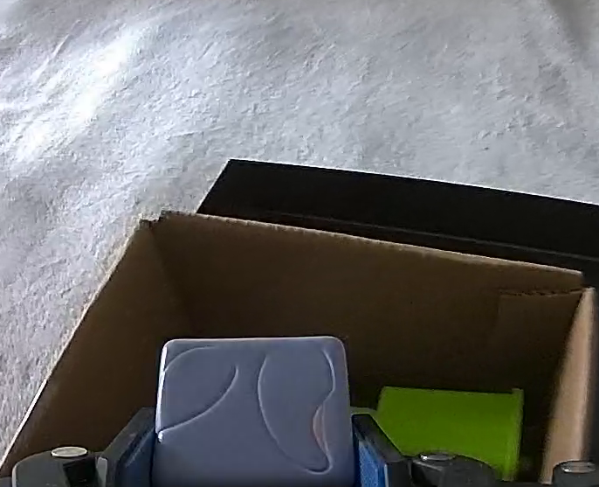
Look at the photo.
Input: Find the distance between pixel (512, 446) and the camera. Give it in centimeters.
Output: Approx. 17.7 centimeters.
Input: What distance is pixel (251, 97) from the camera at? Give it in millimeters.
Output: Approx. 433 millimeters.
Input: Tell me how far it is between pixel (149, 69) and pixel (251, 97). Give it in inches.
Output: Approx. 4.1 inches.
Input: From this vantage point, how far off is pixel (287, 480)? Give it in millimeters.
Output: Approx. 110 millimeters.
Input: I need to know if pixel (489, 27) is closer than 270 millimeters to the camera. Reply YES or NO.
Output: NO.
